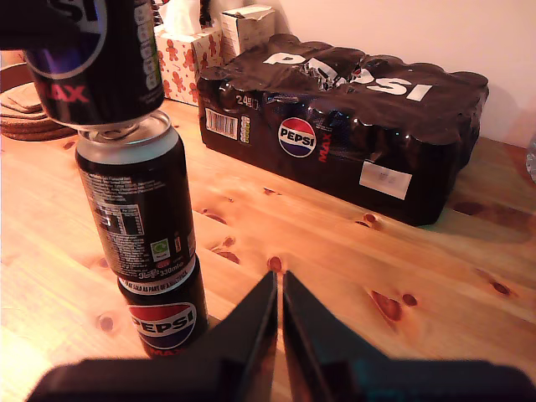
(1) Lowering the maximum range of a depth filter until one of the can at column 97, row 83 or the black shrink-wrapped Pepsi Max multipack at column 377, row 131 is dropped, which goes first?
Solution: the black shrink-wrapped Pepsi Max multipack
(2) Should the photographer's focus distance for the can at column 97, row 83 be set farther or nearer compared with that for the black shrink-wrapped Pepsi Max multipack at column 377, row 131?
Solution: nearer
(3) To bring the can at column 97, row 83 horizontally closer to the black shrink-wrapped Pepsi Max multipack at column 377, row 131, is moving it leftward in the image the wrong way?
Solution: yes
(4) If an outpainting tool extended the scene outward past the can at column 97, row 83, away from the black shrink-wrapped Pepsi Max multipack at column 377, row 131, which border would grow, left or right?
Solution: left
